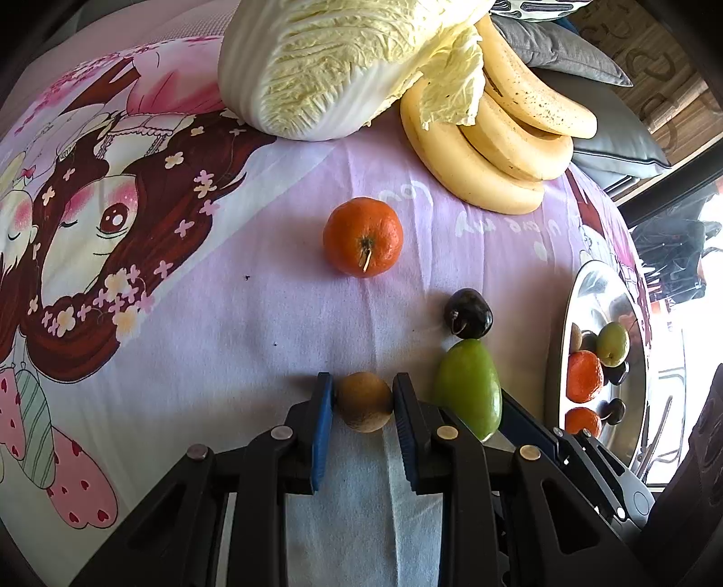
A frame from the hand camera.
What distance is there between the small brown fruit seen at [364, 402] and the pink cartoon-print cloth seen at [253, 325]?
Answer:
The distance is about 59 millimetres.
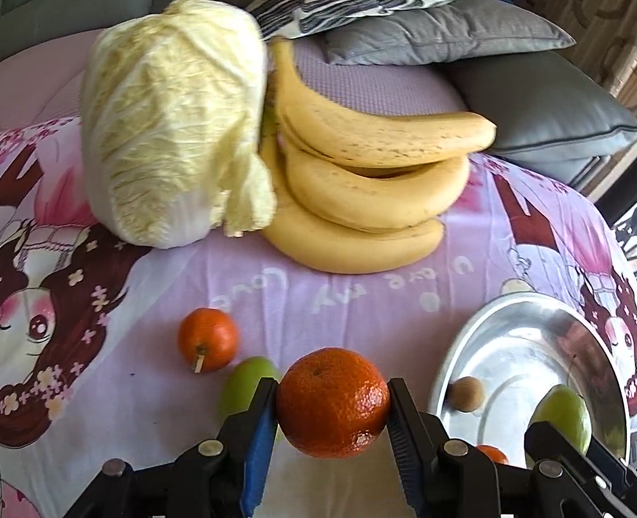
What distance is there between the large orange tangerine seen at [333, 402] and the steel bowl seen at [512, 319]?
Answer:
The distance is about 199 millimetres.
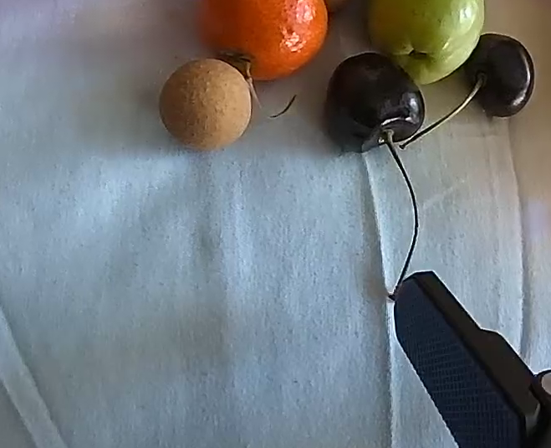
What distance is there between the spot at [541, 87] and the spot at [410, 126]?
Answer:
The distance is about 70 millimetres.
